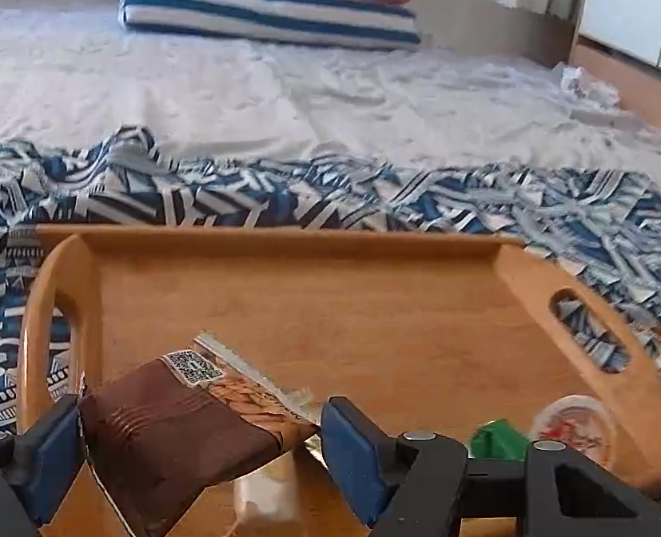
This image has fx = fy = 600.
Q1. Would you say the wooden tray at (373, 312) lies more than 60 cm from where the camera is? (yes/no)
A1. No.

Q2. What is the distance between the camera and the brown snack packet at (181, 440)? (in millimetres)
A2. 135 mm.

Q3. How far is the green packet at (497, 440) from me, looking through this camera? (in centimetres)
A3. 26.4 cm.

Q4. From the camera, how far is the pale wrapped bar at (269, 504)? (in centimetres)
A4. 22.2 cm.

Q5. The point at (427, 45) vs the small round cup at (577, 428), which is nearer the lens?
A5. The small round cup at (577, 428).

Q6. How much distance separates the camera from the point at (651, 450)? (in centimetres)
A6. 30.7 cm.

